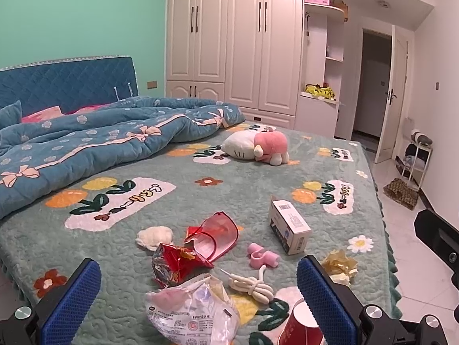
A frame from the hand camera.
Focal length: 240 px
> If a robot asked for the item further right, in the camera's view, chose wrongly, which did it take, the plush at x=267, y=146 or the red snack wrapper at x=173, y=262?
the red snack wrapper
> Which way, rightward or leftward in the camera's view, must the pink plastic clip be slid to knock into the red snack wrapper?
leftward
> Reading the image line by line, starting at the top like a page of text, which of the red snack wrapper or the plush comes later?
the red snack wrapper
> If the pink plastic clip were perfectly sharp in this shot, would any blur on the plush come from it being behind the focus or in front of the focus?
behind the focus
